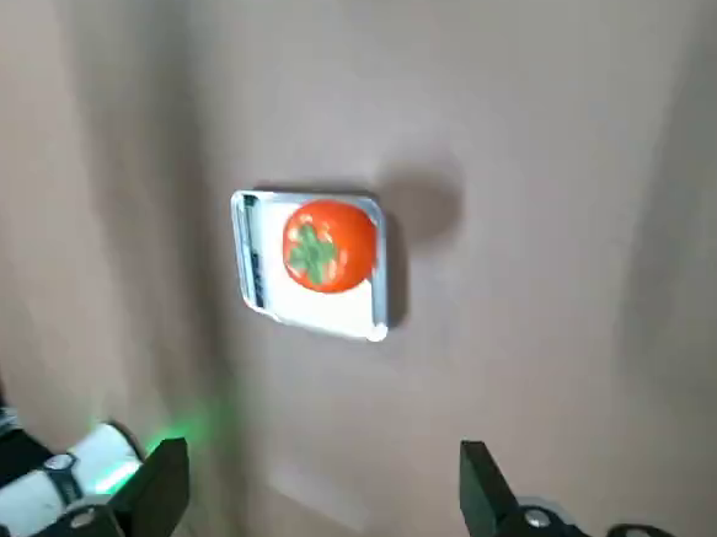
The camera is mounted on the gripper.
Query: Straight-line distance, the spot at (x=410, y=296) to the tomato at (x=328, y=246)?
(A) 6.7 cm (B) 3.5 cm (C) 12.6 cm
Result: C
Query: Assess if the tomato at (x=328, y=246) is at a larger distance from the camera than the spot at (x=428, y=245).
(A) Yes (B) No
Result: B
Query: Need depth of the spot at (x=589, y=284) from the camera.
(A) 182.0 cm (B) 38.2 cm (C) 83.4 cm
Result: B
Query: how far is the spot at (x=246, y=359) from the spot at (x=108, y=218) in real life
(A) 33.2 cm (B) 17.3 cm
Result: A
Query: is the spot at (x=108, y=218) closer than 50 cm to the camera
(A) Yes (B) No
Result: B
